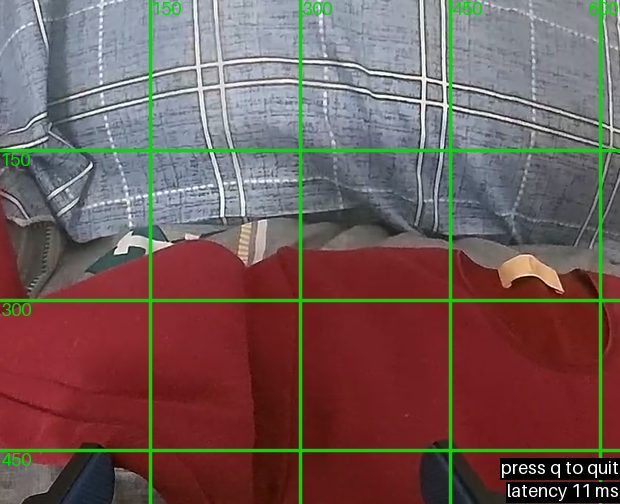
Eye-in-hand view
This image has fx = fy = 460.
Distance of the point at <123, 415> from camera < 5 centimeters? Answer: no
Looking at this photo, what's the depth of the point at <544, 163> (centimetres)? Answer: 30.3 centimeters
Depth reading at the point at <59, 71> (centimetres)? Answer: 28.0 centimeters
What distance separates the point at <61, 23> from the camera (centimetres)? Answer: 27.3 centimeters
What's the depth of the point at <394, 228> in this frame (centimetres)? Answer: 32.6 centimeters
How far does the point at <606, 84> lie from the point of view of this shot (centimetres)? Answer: 28.4 centimeters
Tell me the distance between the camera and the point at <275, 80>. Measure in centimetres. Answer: 28.4 centimeters
